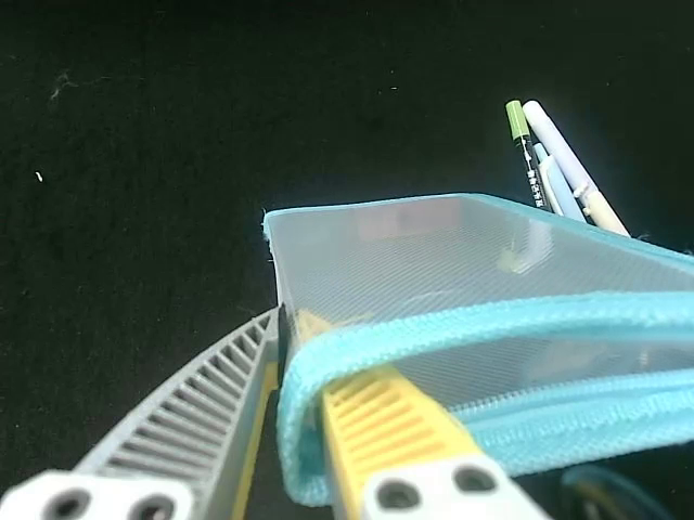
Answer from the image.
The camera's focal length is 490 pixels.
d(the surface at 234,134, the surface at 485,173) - 0.163 m
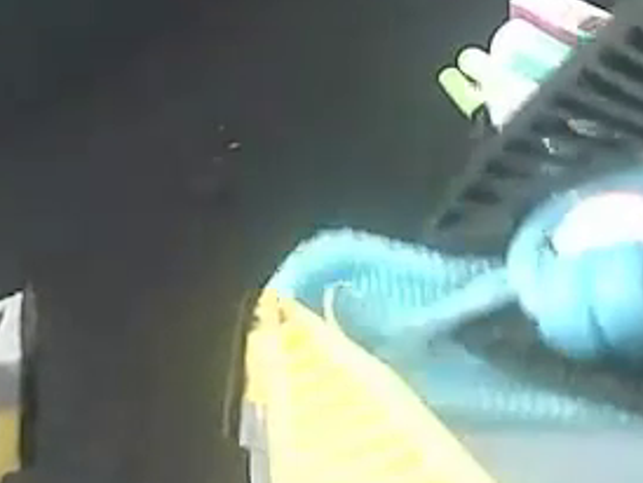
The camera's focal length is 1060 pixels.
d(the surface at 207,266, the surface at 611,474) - 0.263 m
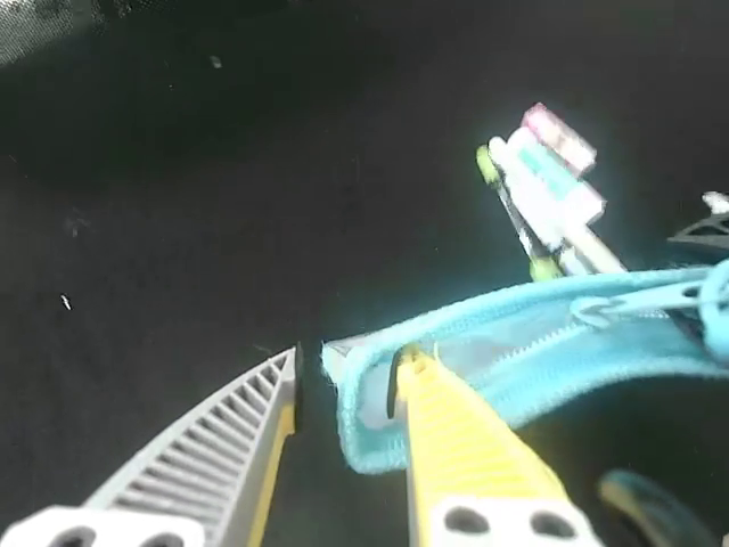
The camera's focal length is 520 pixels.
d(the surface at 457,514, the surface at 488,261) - 0.290 m
